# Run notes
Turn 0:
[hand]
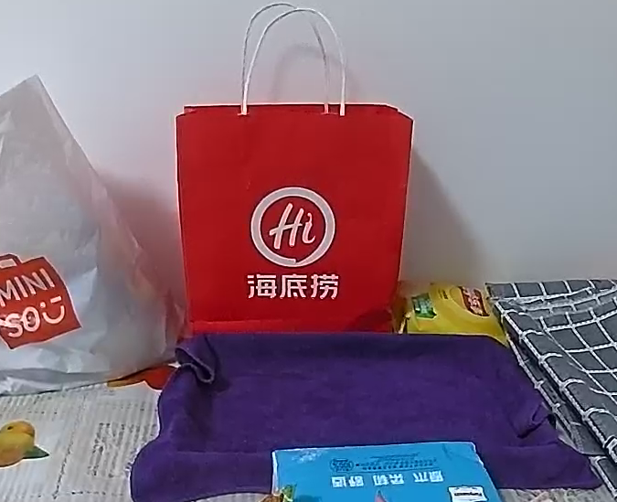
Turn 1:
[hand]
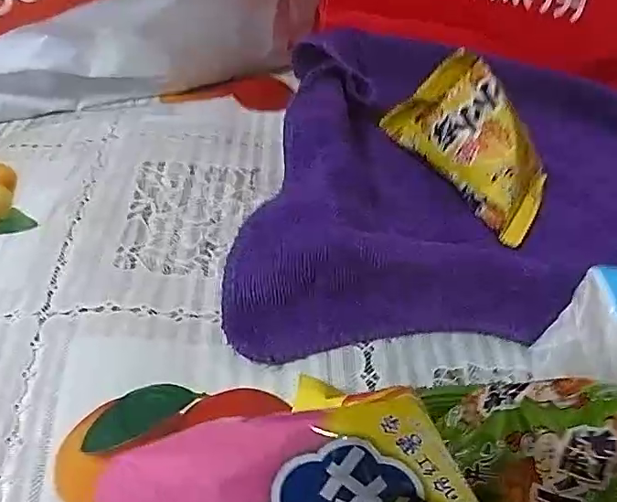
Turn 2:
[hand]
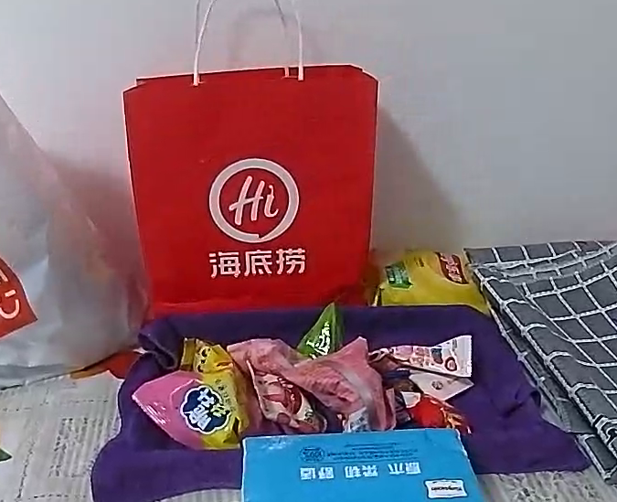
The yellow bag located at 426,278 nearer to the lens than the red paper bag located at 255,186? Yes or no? no
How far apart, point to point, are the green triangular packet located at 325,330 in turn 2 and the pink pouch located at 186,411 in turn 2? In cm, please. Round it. Estimated: 15cm.
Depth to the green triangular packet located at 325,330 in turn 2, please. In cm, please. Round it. It's 50cm away.
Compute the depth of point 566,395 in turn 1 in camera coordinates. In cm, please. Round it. Its depth is about 12cm.
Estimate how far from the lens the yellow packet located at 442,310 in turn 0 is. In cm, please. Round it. About 64cm.
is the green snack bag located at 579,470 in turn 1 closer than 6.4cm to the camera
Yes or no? no
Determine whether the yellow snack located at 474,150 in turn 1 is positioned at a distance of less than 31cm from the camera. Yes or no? yes
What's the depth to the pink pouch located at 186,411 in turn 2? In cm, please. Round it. Estimated at 40cm.
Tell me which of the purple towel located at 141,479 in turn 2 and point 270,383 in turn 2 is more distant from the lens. It's point 270,383 in turn 2.
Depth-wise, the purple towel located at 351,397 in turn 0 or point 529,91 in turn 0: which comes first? The purple towel located at 351,397 in turn 0 is nearer the lens.
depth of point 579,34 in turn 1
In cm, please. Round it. 32cm, roughly.
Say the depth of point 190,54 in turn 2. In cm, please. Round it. The camera is 58cm from point 190,54 in turn 2.
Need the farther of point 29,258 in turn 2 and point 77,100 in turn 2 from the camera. Point 77,100 in turn 2 is further.
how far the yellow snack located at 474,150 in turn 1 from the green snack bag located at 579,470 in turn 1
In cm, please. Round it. Estimated: 17cm.
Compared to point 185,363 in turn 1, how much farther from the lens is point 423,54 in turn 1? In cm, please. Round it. Point 423,54 in turn 1 is farther by 15cm.
